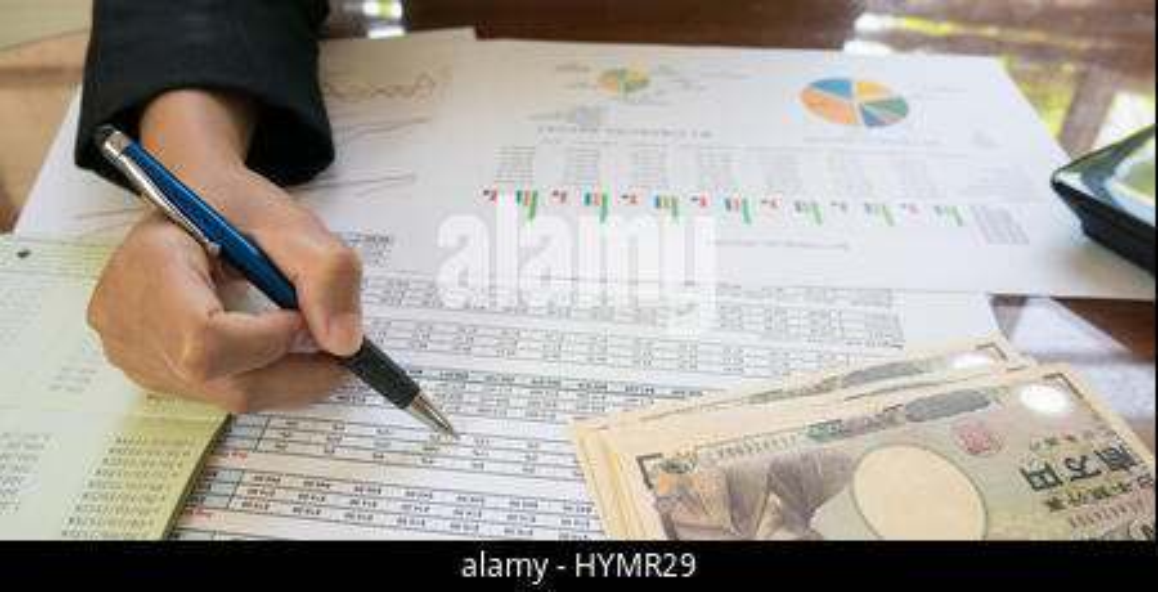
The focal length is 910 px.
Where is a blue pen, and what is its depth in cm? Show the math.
Pixel: (256, 266)
Endpoints: (96, 132), (456, 436)
Size in the image = √((456 − 96)² + (436 − 132)²) = 471 px
Actual size ≈ 12.4 cm
Depth = focal length × actual size / size in the image = 910 × 12.4 / 471 = 24.0 cm
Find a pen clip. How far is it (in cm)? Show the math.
Pixel: (153, 191)
Endpoints: (106, 140), (217, 256)
Size in the image = √((217 − 106)² + (256 − 140)²) = 161 px
Actual size ≈ 4.2 cm
Depth = focal length × actual size / size in the image = 910 × 4.2 / 161 = 23.7 cm
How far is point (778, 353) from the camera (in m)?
0.269
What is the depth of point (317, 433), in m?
0.249
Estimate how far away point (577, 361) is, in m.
0.267
